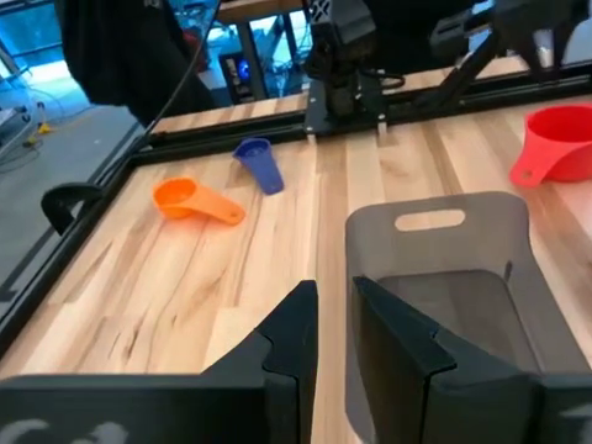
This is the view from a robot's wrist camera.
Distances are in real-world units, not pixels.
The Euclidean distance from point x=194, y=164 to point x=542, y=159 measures 482 millimetres.
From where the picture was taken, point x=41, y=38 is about 4331 millimetres away.
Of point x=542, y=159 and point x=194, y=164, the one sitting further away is point x=194, y=164.
